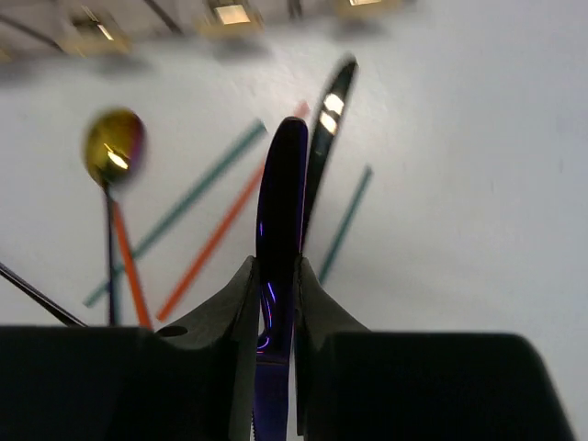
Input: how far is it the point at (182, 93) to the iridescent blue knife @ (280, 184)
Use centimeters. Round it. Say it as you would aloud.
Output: Sixteen centimetres
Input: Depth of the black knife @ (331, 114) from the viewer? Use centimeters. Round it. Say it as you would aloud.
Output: Twenty-five centimetres
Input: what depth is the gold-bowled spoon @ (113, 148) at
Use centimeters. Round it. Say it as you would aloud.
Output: Twenty-four centimetres
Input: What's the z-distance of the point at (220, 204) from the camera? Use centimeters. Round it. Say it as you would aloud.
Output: Twenty-six centimetres
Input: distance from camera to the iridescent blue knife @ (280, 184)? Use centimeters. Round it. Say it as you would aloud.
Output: Thirteen centimetres
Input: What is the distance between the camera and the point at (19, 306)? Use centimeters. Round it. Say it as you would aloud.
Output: Twenty-seven centimetres
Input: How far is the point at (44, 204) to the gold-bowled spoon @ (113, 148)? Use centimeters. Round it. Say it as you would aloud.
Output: Seven centimetres
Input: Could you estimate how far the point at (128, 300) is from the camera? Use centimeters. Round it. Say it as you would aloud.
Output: Twenty-seven centimetres
